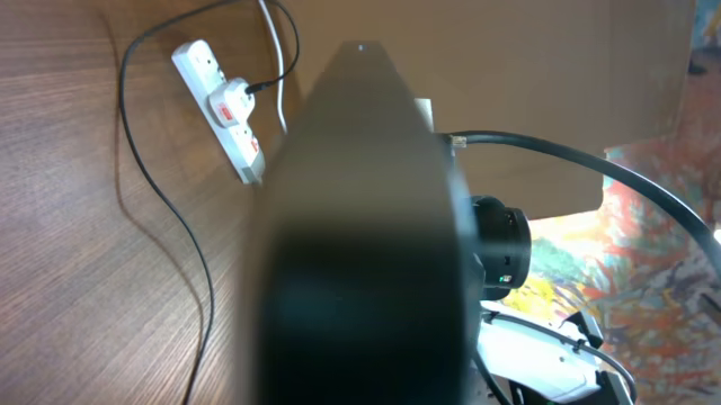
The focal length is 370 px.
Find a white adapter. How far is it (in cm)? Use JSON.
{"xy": [227, 105], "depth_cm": 45.1}
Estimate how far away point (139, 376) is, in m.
0.331
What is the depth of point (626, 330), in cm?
255.2
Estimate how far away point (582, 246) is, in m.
2.336
